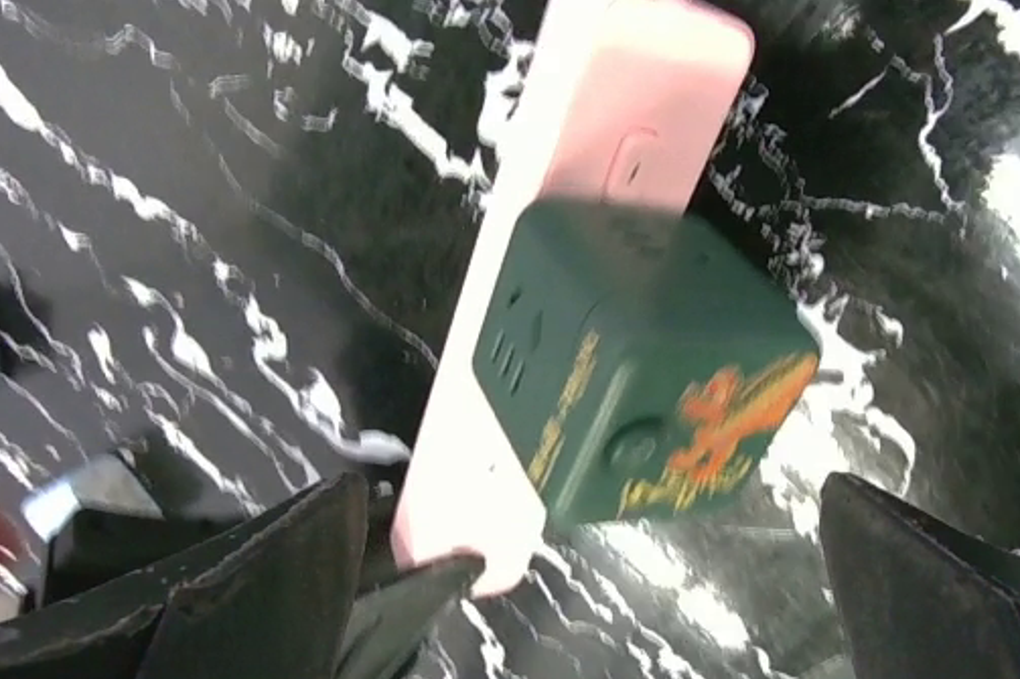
> Before I do anything, I need to know how wide the dark green cube plug is.
7.1 cm
> Find the real distance, not the image one, between the flat pink power strip at (593,118) and the dark green cube plug at (643,371).
6.1 cm
> Along the viewing direction, how far away is the dark green cube plug?
14.9 cm
